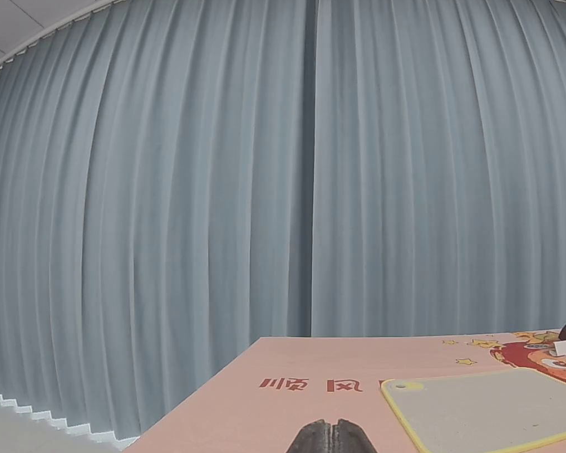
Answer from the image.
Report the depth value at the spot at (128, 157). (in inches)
The depth is 57.4 inches.
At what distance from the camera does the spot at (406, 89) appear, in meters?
It's about 1.251 meters away.
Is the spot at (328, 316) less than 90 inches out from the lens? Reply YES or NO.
YES
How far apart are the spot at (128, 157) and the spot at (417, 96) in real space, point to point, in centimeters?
It comes to 145.8 centimeters.
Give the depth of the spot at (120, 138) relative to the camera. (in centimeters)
The depth is 148.3 centimeters.
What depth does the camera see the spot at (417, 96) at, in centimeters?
124.5 centimeters or so.
